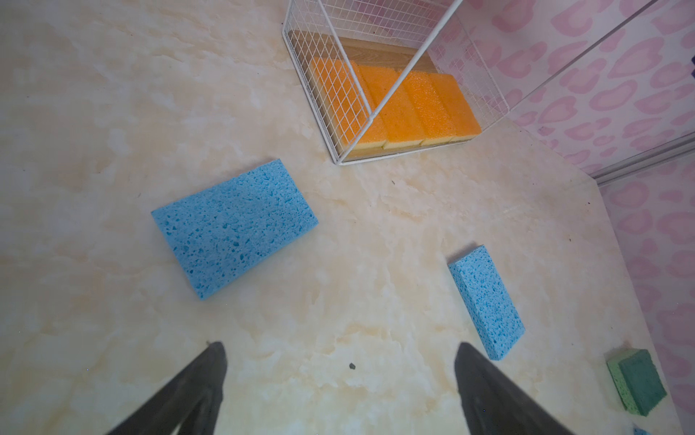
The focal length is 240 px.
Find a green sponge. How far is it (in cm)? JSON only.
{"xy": [623, 369], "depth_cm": 40.6}
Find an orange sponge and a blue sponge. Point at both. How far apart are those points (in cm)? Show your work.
Orange sponge: pixel (467, 125), depth ≈ 40.8 cm
Blue sponge: pixel (225, 227), depth ≈ 20.9 cm
Difference in the image plane ≈ 34.7 cm
Depth difference = 40.8 - 20.9 = 19.9 cm
Straight-line distance = sqrt(difference in the image plane^2 + depth difference^2) = sqrt(34.7^2 + 19.9^2) = 40.0 cm
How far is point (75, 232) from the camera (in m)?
0.177
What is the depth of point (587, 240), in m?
0.541
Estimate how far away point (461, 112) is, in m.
0.415
